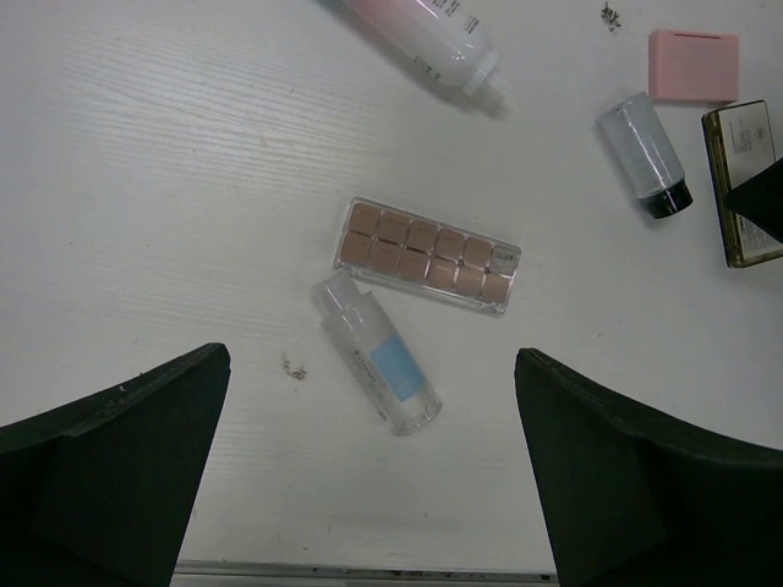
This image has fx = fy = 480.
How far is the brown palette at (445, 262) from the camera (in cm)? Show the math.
Actual size ≈ 12.8 cm
Edges: (342, 232), (513, 283)
Size in the image = √((513 − 342)² + (283 − 232)²) = 178 px
Distance from the camera = focal length × actual size / size in the image = 480 × 12.8 / 178 = 34.5 cm
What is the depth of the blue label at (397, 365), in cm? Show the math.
Actual size ≈ 3.9 cm
Edges: (383, 343), (415, 394)
Size in the image = √((415 − 383)² + (394 − 343)²) = 60 px
Distance from the camera = focal length × actual size / size in the image = 480 × 3.9 / 60 = 31.2 cm
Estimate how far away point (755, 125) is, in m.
0.384
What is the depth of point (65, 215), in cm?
30.0
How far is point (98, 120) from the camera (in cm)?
30.1
